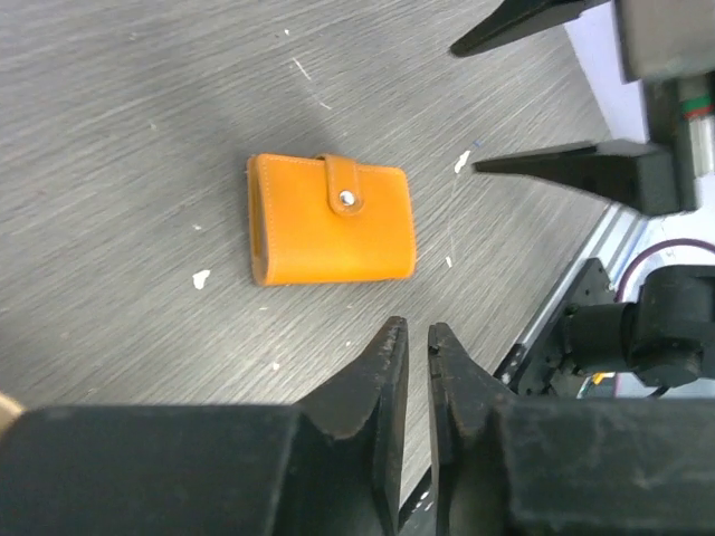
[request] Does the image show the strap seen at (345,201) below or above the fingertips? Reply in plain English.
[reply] In the image, the strap seen at (345,201) is above the fingertips.
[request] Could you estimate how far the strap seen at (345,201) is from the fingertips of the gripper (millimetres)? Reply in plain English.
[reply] Straight-line range from the fingertips to the strap seen at (345,201): 153 millimetres.
